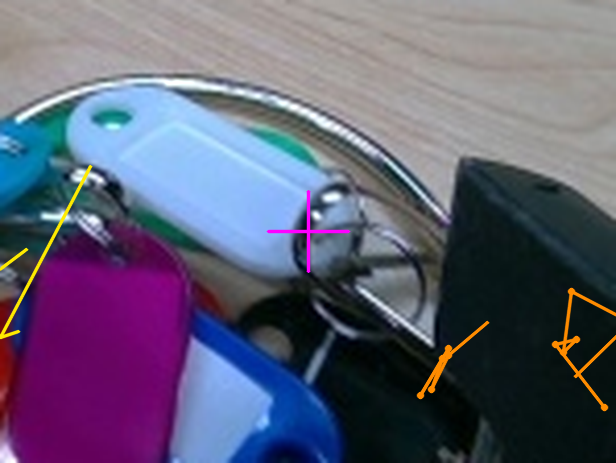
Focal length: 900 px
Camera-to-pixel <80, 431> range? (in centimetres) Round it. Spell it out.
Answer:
Eleven centimetres
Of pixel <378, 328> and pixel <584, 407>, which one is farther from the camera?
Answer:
Pixel <378, 328>
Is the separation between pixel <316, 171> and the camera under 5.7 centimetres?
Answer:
No
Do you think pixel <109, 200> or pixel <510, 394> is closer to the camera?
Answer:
Pixel <510, 394>
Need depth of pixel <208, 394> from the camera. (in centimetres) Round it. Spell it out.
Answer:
Eleven centimetres
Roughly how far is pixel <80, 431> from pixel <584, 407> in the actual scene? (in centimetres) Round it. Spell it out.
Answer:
Six centimetres
